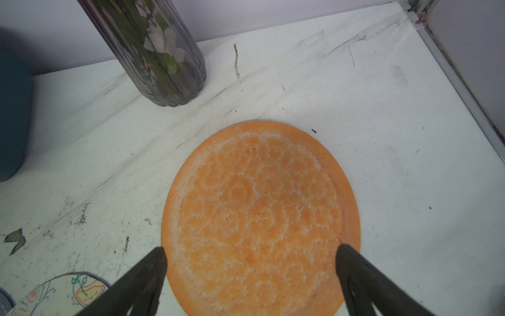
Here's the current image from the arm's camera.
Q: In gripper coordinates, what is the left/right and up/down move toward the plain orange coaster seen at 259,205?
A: right: 1.0 centimetres, down: 5.0 centimetres
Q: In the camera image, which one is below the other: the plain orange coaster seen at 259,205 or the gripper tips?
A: the gripper tips
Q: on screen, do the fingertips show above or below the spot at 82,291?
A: above
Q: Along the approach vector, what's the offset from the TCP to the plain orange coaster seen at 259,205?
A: approximately 9.6 centimetres
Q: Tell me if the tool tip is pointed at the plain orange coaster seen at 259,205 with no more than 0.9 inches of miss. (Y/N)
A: N
